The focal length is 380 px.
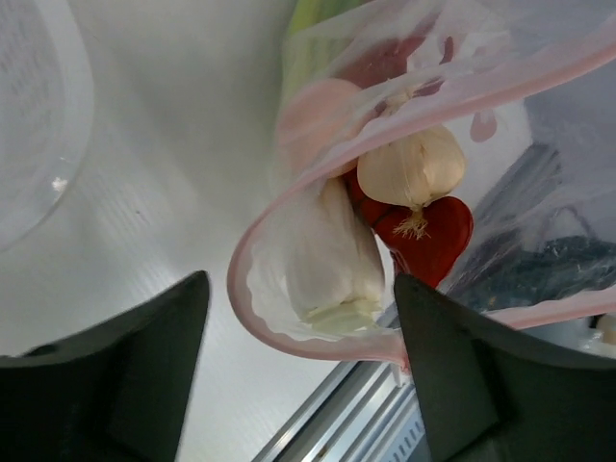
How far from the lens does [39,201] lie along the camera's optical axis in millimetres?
209

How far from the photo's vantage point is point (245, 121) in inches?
11.30

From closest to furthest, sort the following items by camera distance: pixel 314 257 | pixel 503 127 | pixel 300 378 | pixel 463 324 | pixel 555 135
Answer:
pixel 463 324, pixel 314 257, pixel 300 378, pixel 503 127, pixel 555 135

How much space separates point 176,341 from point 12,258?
15.7 cm

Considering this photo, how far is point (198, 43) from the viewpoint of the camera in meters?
0.262

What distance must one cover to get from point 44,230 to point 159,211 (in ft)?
0.213

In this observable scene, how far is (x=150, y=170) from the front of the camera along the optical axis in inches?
9.68

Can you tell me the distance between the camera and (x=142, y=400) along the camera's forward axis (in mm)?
87

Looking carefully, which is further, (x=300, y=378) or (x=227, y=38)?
(x=300, y=378)

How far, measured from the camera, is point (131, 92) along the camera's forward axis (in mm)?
237

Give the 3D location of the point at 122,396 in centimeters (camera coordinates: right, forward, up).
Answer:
(-3.9, 7.8, -3.4)

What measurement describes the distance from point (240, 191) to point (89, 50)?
0.419 feet

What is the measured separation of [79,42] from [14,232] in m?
0.115

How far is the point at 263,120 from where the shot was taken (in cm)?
29.7

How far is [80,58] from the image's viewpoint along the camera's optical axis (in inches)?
8.61

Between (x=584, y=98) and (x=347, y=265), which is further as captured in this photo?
(x=584, y=98)

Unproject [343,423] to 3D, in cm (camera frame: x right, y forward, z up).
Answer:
(3.3, 36.3, -18.4)

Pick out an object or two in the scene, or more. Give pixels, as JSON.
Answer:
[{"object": "thin pink-red zipper strip", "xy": [235, 279]}]
